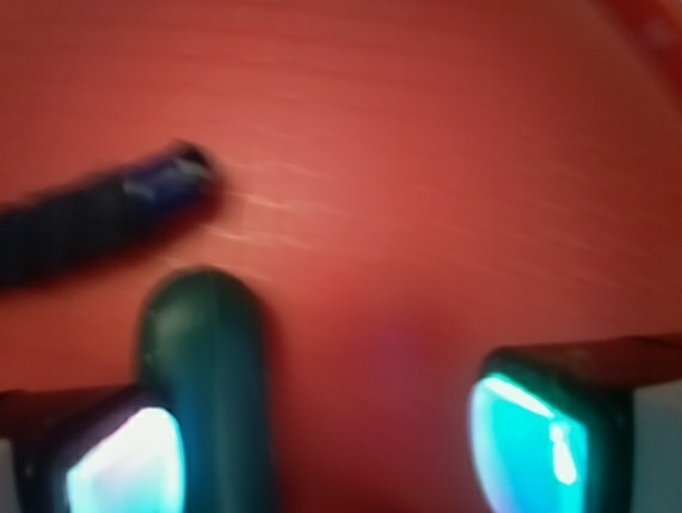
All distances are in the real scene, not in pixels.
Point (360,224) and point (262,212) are 0.9 inches apart.
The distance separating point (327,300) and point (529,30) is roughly 3.3 inches.
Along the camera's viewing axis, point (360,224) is 3.5 inches out.
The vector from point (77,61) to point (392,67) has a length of 3.1 inches.
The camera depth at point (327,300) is 3.5 inches.
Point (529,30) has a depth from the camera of 3.8 inches.
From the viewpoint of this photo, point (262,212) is 3.5 inches away.
